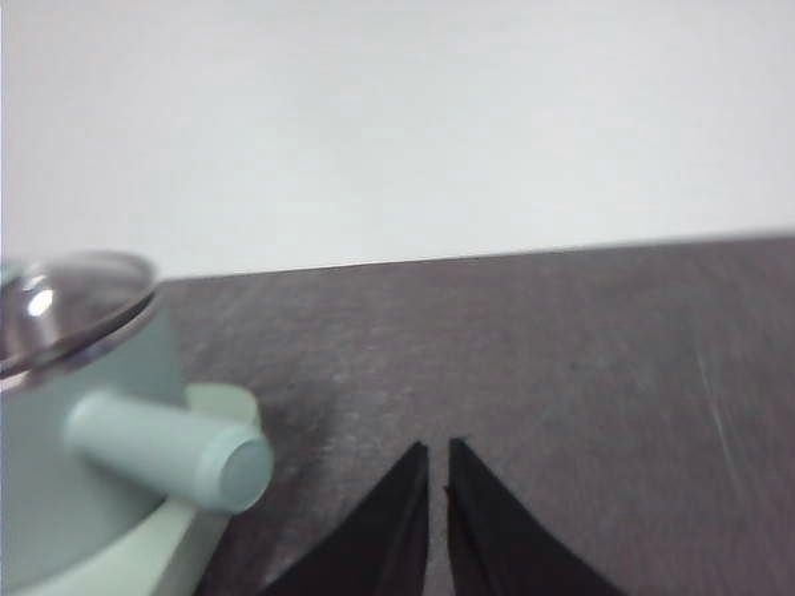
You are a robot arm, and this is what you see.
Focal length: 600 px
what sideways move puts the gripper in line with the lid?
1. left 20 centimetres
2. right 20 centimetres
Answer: 1.
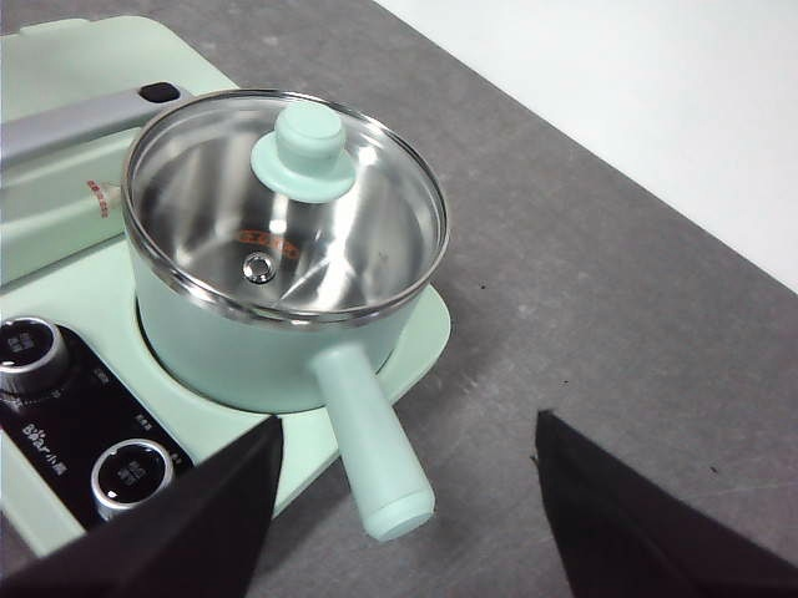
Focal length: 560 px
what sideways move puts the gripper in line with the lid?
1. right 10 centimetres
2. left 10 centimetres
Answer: 2.
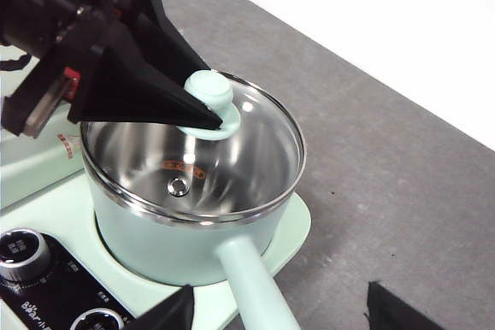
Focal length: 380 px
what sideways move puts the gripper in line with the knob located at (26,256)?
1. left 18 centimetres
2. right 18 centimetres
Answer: 1.
